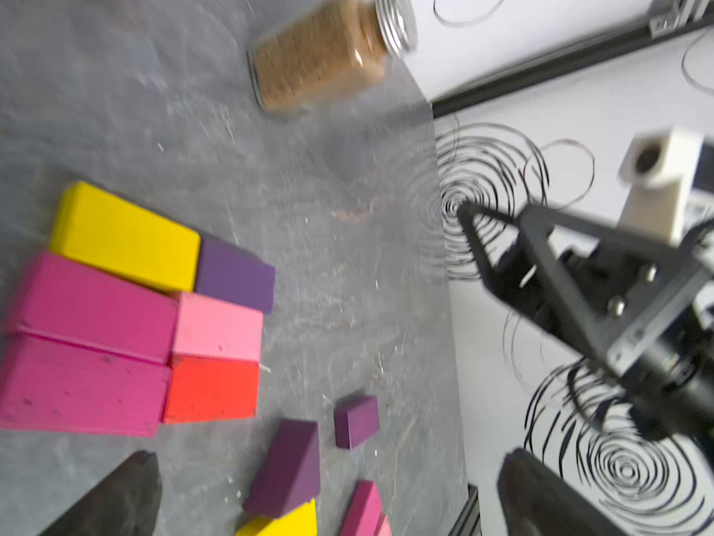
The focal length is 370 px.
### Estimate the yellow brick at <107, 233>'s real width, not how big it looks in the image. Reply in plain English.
Measured across, the yellow brick at <107, 233> comes to 1.2in.

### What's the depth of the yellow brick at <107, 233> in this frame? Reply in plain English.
Seen from the camera, the yellow brick at <107, 233> lies at a depth of 6.1in.

